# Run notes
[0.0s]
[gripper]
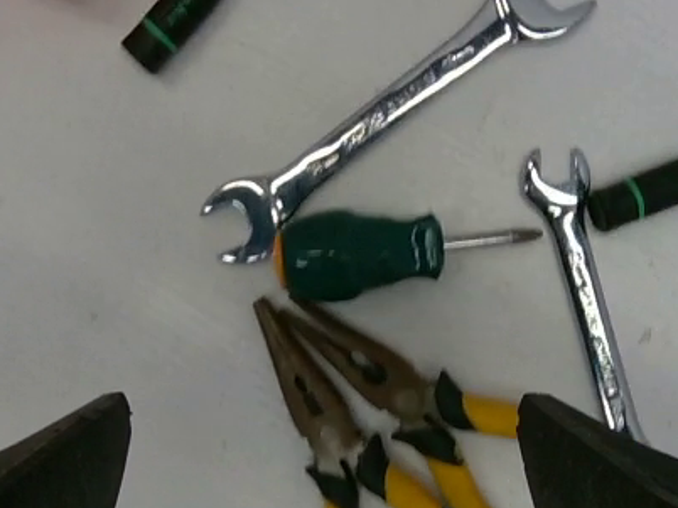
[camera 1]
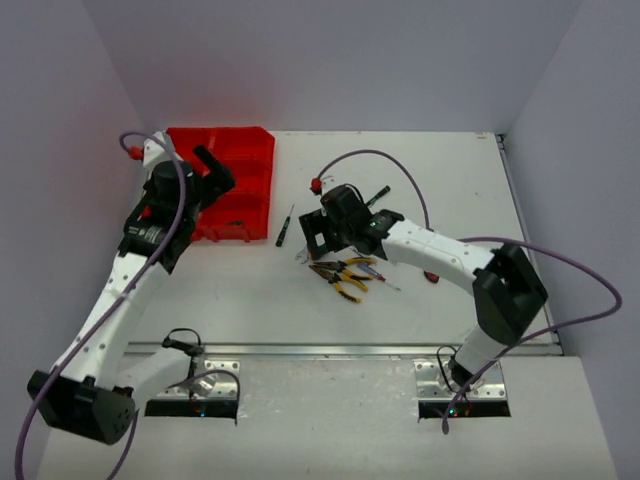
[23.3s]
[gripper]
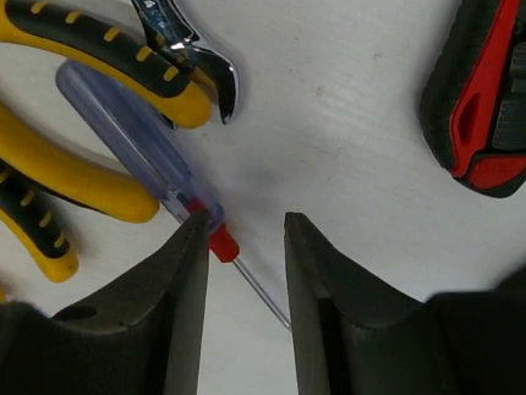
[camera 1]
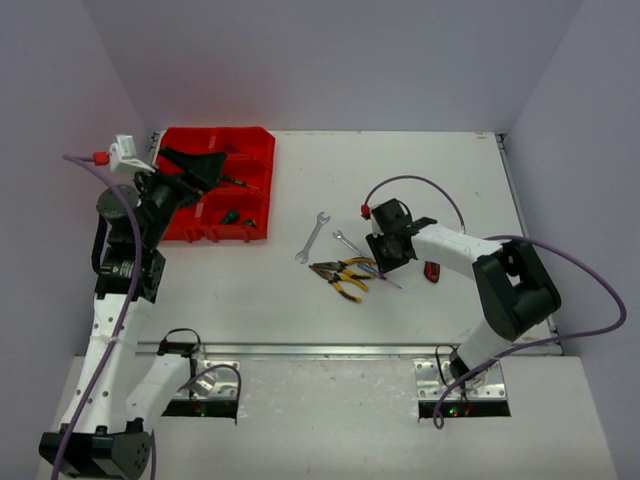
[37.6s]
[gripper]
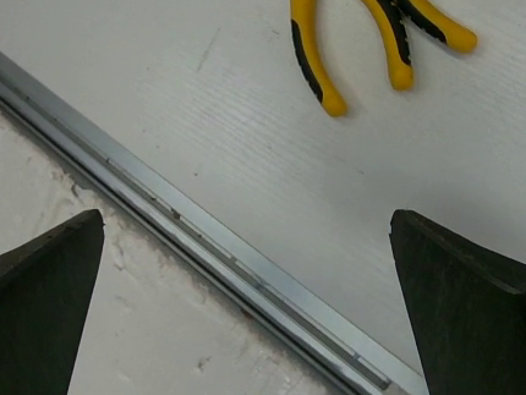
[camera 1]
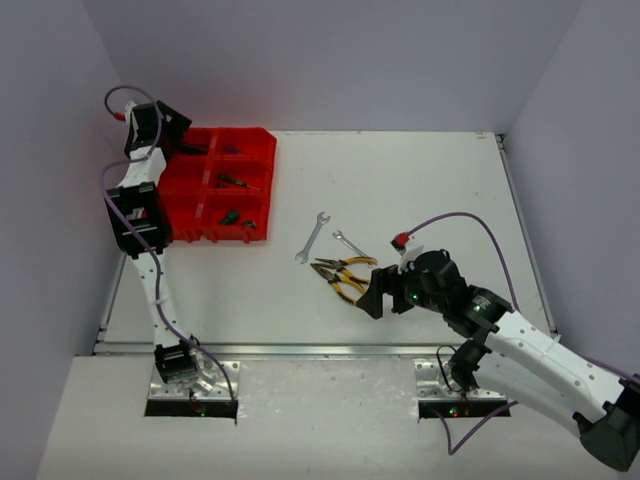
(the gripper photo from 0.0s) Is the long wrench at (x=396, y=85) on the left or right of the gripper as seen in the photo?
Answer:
right
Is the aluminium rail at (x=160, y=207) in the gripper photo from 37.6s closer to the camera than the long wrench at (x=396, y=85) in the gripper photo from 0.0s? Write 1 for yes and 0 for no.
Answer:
0
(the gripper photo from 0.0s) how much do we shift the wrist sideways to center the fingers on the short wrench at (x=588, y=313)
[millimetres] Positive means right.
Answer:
+101
